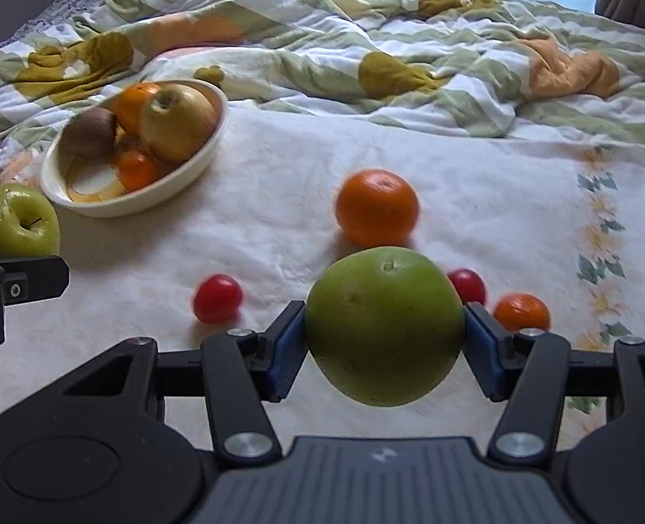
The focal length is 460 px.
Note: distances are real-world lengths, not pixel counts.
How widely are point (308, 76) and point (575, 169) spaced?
564mm

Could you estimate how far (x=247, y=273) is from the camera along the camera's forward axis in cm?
31.8

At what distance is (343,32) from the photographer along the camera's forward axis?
85.8cm

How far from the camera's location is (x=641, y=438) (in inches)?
2.01

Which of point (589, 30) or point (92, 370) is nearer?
point (92, 370)

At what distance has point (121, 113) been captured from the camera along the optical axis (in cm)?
40.8

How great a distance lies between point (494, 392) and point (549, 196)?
11.31 inches

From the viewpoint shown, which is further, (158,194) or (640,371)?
(158,194)

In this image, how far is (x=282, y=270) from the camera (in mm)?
317

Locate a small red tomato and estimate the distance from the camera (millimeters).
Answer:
(217, 296), 285 millimeters

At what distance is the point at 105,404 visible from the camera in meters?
0.07

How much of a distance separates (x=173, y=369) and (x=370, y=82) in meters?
0.74

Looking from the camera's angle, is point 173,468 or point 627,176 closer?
point 173,468

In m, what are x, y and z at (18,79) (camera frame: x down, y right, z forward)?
(-0.393, -0.742, 0.860)

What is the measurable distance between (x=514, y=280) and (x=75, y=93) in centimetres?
102.5

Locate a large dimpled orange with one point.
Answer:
(377, 207)

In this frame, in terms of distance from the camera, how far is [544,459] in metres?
0.06

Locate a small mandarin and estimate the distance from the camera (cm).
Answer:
(522, 311), 24.1 cm

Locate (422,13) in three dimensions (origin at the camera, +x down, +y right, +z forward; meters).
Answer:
(-0.603, 0.236, 0.992)

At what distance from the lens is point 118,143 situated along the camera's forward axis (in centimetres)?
43.1
